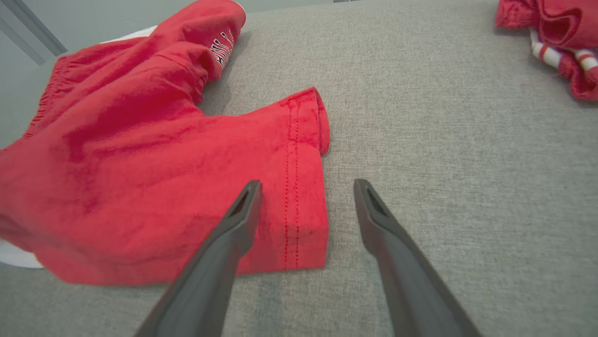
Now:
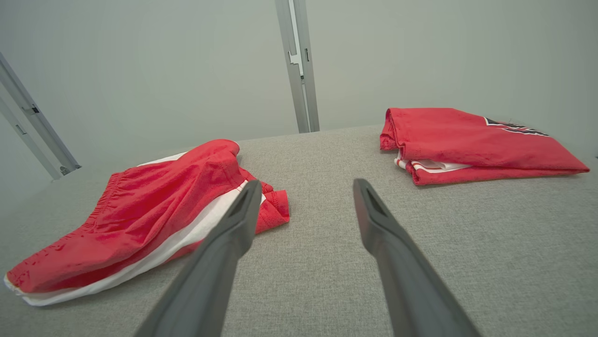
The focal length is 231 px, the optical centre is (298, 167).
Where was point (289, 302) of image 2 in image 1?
[332, 309]
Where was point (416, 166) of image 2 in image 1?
[586, 62]
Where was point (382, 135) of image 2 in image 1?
[507, 1]
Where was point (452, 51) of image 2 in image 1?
out of view
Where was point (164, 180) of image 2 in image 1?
[117, 65]
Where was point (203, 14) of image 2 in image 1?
out of view
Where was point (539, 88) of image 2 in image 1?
out of view
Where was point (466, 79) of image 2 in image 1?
out of view
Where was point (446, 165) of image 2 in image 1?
out of view
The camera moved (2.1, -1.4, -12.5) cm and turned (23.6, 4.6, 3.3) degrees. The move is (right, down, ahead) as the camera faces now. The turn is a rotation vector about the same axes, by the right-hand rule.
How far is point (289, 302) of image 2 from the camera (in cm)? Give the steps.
In image 1: (332, 309)
Lens distortion: small
With the camera's turn undone = (332, 309) rotated by (-23.6, -4.6, -3.3) degrees = (340, 492)
Parallax in y = 492 - 302 = 190 px
Pixels from centre = 492 - 167 = 325 px
Depth = (focal length * move down - pixels from centre * move ahead) / parallax = (231 * (-1.4) - 325 * (-12.5)) / 190 = (-323.4 - (-4062.5)) / 190 = 3739.1 / 190 = 19.7 cm
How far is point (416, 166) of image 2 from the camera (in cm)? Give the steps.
In image 1: (586, 62)
Lens distortion: too large to triangulate
Depth by eye ~ 28.8 cm
